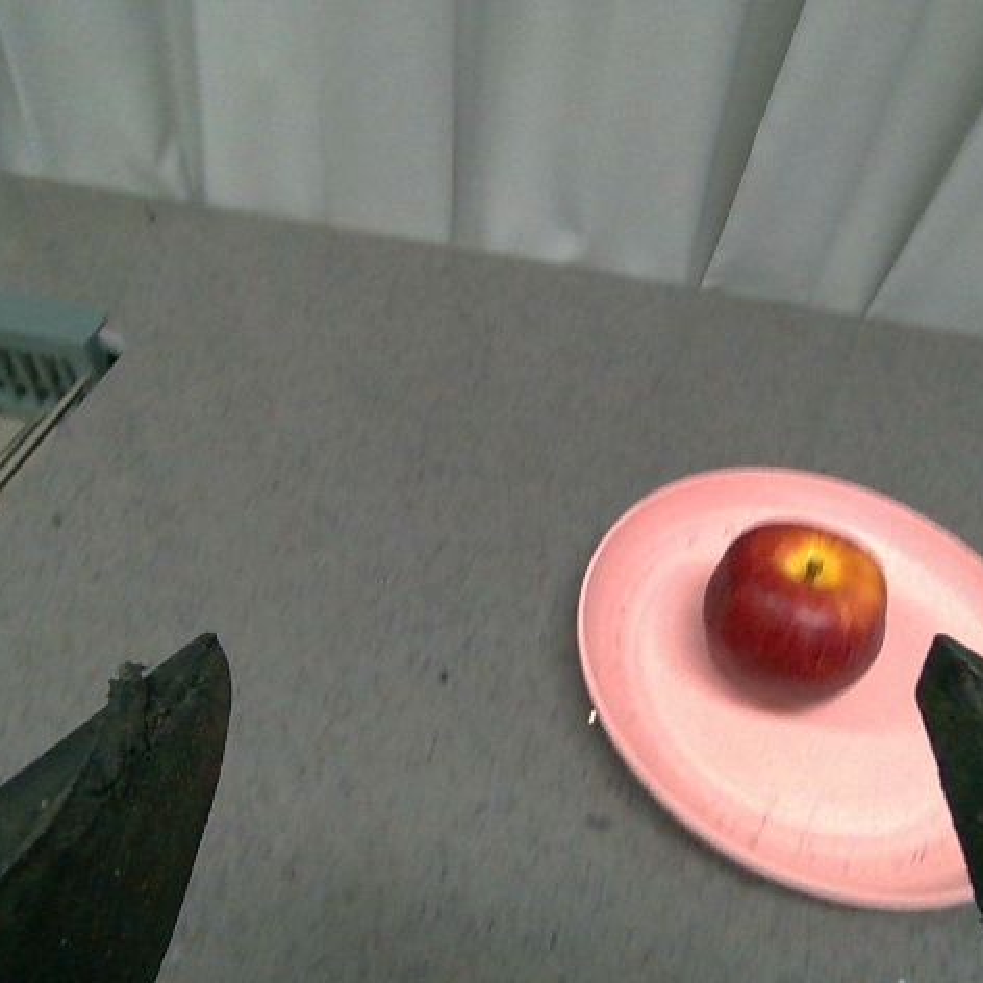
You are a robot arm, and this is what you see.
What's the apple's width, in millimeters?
73 mm
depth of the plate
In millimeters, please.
360 mm
